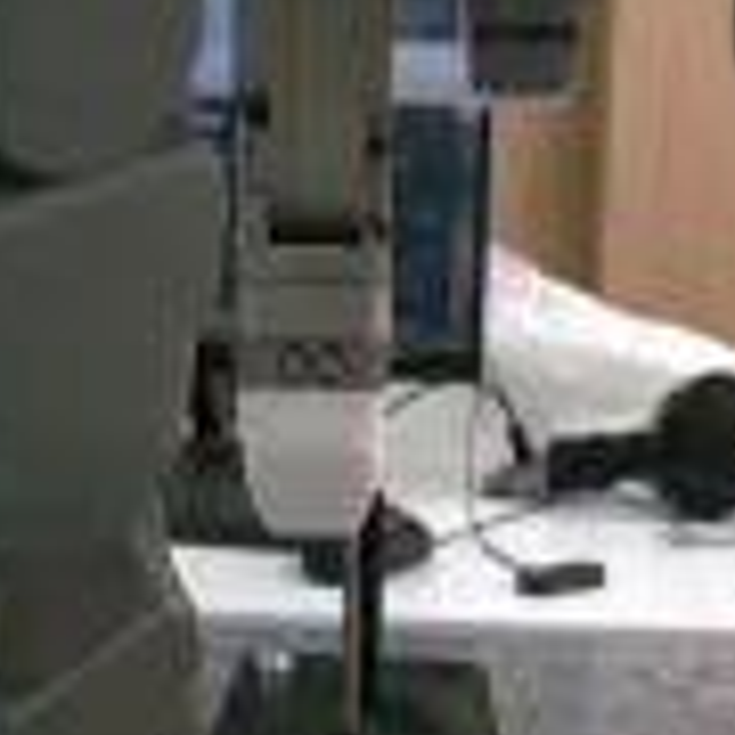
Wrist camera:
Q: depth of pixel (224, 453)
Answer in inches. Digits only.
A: 41.0
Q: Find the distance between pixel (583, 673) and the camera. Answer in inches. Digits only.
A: 13.2
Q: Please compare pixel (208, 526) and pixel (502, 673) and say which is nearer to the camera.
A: pixel (502, 673)
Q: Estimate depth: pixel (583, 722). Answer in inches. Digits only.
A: 11.7
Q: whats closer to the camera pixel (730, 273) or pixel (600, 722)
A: pixel (600, 722)
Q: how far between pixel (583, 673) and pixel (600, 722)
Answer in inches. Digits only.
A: 1.4
